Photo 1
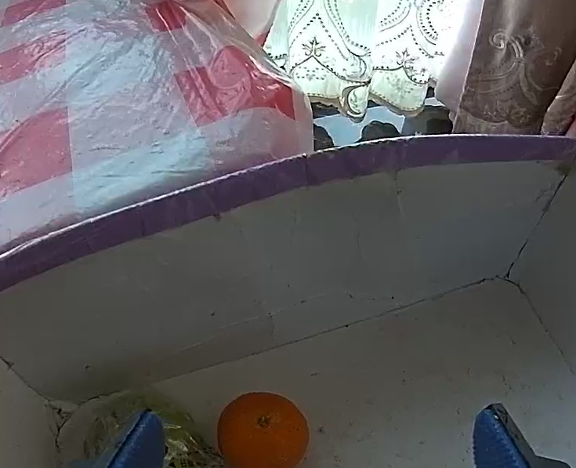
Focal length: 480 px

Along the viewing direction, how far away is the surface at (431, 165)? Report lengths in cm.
20.1 centimeters.

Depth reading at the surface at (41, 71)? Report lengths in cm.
25.0 centimeters.

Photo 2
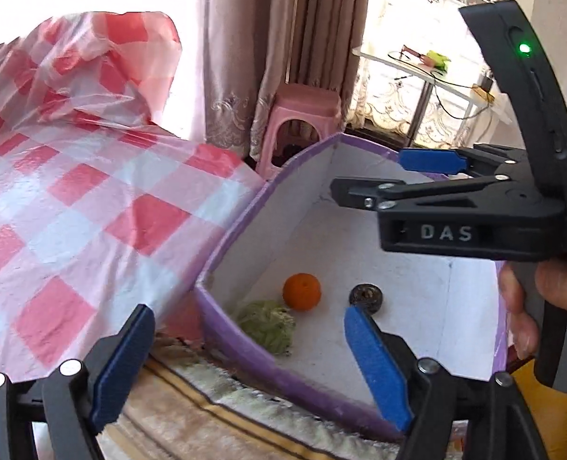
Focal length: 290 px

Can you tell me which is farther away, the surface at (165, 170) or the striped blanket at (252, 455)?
The surface at (165, 170).

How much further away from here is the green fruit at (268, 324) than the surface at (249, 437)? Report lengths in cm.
12.6 centimeters.

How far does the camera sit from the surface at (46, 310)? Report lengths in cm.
14.9 centimeters.

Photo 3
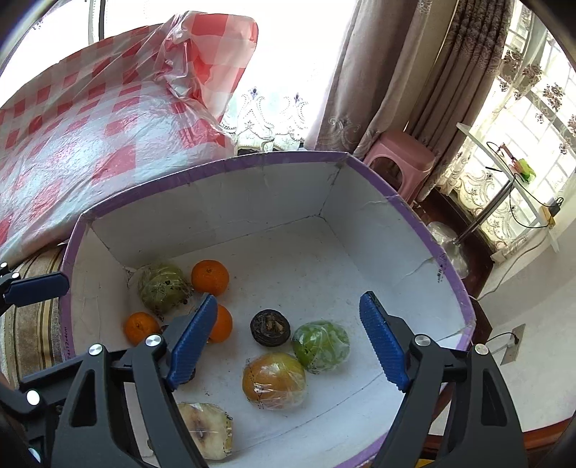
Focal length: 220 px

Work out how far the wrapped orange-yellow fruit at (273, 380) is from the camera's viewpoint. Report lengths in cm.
16.9 centimeters.

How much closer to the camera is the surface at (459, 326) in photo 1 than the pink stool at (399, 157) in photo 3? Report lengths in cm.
58.0 centimeters.

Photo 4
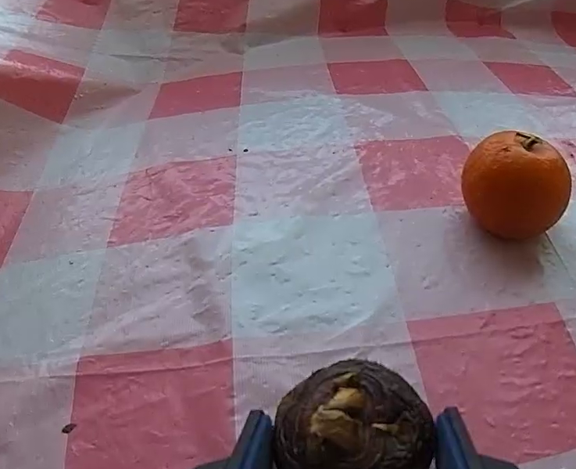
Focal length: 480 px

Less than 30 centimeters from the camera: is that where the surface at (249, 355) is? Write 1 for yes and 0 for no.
1

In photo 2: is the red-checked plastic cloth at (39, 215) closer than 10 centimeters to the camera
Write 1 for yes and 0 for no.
0

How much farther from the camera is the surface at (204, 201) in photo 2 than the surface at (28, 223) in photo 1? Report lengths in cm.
7.9 centimeters.

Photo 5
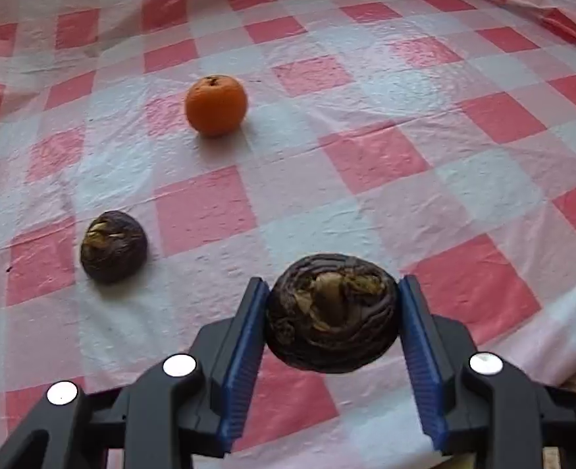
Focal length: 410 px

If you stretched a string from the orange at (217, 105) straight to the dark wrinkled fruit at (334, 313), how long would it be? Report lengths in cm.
19.4 centimeters.

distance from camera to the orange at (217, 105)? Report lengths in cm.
25.7 centimeters.

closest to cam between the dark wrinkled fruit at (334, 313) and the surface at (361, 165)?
The dark wrinkled fruit at (334, 313).

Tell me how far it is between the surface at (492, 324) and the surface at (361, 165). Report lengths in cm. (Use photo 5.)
12.6 centimeters.

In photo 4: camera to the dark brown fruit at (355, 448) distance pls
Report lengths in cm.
10.0 centimeters.

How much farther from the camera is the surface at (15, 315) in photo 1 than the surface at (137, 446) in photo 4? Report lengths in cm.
3.7 centimeters.

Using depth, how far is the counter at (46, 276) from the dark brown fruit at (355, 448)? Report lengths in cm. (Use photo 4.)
15.1 centimeters.

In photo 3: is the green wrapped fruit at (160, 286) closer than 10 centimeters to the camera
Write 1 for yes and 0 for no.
0

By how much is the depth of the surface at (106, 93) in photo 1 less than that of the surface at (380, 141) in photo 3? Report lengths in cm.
65.4 centimeters.

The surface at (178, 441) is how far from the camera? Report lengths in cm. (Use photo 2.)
11.7 centimeters.

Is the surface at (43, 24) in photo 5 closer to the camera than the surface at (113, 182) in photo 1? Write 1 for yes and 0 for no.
0

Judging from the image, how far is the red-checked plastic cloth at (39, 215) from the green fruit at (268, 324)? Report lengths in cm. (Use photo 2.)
24.5 centimeters.

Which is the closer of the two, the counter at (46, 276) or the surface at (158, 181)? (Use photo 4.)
The counter at (46, 276).

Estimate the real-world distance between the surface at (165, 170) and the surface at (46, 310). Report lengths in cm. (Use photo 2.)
17.8 centimeters.

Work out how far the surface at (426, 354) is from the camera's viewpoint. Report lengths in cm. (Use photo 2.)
28.9 centimeters.

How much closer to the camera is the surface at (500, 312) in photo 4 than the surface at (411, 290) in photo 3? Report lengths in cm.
6.9 centimeters.

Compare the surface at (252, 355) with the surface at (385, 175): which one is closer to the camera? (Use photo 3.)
The surface at (252, 355).

